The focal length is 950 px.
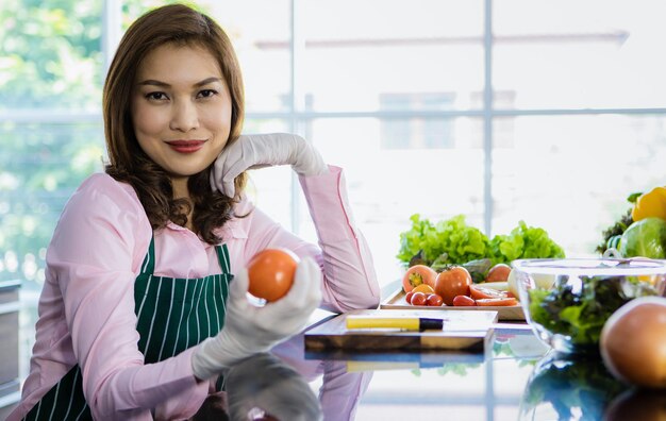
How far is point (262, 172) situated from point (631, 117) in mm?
2375

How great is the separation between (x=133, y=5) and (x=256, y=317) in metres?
5.83

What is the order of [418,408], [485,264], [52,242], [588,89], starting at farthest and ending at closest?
[588,89]
[485,264]
[52,242]
[418,408]

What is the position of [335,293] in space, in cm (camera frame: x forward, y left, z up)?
(203, -1, -18)

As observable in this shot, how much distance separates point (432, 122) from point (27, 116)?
2719 millimetres

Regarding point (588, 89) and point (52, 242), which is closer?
point (52, 242)

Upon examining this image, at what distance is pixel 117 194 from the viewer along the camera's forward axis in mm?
1620

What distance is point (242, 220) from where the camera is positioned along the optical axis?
1958mm

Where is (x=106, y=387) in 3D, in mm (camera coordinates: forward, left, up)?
(1281, 304, -238)

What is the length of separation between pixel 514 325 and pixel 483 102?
4203mm

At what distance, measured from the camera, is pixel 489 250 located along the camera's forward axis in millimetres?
2762

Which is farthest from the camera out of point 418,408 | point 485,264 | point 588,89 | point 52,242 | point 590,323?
point 588,89

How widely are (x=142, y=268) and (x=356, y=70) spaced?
4720 mm

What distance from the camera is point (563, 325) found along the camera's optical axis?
1299 millimetres

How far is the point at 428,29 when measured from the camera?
6.14 meters

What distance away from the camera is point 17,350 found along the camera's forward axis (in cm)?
346

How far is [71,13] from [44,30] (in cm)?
28

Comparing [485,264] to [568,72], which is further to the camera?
[568,72]

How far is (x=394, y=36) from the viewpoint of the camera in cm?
616

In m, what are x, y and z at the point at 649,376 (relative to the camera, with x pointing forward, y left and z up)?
(1.07, -0.35, -0.19)

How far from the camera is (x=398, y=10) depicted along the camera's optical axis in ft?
20.2

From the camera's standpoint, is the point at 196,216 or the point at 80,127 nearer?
the point at 196,216

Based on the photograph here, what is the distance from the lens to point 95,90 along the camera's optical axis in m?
6.46
